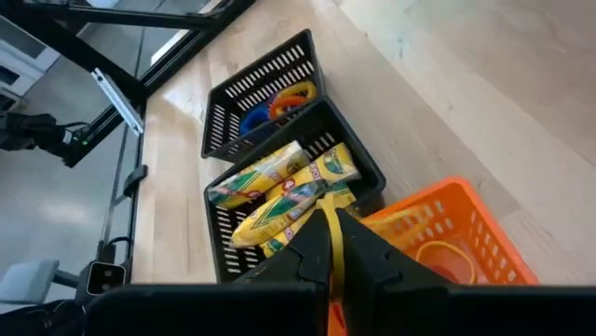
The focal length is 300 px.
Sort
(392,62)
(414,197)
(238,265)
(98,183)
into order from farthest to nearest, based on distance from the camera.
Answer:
(98,183), (392,62), (238,265), (414,197)

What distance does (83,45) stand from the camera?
55.5cm

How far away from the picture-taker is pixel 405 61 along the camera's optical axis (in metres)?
0.307

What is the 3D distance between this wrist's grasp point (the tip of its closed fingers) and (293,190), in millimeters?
134

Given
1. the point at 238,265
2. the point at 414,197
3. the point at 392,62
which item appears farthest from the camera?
the point at 392,62

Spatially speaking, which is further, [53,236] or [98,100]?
[98,100]

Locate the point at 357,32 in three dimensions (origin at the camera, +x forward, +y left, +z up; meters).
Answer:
(0.371, -0.071, 0.168)

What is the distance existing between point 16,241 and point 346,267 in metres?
4.246

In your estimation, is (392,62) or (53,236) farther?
(53,236)

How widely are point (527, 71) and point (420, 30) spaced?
0.386ft

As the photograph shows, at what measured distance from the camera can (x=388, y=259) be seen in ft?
0.224

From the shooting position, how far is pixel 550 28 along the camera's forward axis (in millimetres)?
240

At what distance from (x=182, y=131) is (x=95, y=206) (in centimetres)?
247.7

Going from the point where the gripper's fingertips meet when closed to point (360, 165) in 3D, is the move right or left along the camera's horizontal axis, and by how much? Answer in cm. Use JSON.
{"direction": "right", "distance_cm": 4.1}

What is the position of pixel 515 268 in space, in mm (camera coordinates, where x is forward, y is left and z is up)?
(142, -103, -47)

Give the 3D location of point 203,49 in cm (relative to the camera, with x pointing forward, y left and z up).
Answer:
(61.4, 19.6, 24.3)

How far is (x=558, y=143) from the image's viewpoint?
20.2 cm

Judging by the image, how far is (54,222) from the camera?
2.796m

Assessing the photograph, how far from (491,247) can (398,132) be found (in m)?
0.135

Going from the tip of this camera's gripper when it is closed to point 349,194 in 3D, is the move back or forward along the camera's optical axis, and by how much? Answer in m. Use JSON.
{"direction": "forward", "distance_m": 0.139}

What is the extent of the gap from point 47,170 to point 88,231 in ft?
6.211

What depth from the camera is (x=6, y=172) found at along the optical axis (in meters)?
4.546

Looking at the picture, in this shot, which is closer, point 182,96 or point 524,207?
point 524,207

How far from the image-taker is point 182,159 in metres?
0.465

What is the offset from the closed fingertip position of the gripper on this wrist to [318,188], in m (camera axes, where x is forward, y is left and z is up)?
(0.135, -0.005, 0.003)

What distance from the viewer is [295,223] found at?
252mm
